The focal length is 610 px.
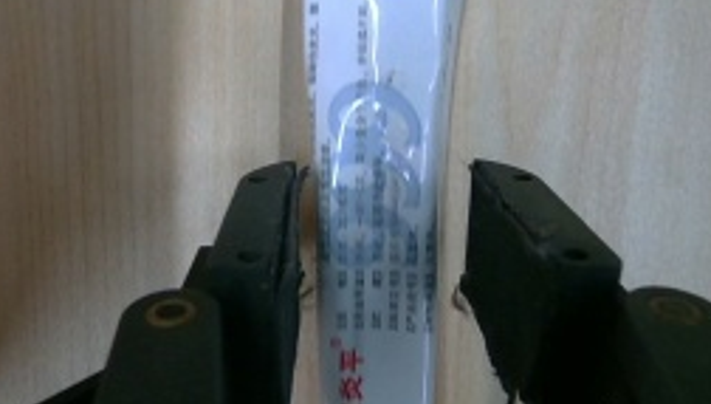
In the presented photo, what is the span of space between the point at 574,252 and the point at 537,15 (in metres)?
0.062

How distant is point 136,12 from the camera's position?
0.112 metres

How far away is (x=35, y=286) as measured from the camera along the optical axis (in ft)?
0.394

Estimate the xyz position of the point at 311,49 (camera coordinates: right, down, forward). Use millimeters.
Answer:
(-7, -23, 92)

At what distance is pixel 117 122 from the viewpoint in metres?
0.116

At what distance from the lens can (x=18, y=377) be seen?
0.123 metres

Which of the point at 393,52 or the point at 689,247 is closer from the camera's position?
the point at 393,52

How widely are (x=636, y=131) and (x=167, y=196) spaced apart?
3.65 inches

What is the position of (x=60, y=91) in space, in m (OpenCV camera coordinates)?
(-0.057, -0.021, 0.114)

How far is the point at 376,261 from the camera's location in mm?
97

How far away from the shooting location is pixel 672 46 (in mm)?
119

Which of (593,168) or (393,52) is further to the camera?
(593,168)

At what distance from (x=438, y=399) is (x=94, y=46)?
0.098m

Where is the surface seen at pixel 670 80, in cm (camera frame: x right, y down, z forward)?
(6.1, -2.4, 12.0)

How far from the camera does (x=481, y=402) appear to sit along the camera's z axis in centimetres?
12.9

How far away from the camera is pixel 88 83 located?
11.4 cm

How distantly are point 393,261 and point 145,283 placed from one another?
5.4 centimetres

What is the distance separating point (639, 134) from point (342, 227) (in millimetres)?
66

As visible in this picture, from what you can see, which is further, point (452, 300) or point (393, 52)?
point (452, 300)

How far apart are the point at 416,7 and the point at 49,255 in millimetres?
85

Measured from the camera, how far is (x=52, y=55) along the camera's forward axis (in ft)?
0.370
